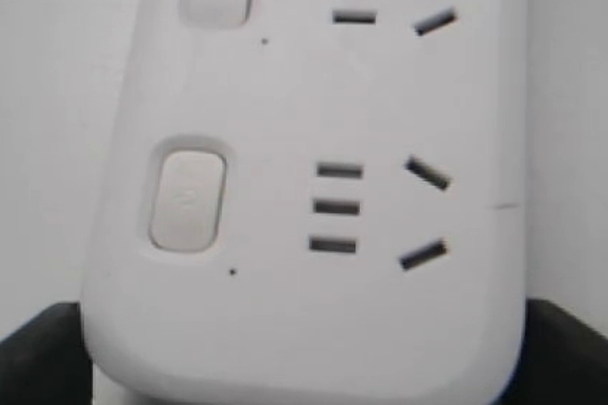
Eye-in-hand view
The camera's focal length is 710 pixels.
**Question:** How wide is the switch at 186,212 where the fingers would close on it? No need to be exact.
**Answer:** 1cm

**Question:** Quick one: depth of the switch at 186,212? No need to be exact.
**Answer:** 12cm

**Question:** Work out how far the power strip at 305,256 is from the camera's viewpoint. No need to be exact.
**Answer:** 11cm

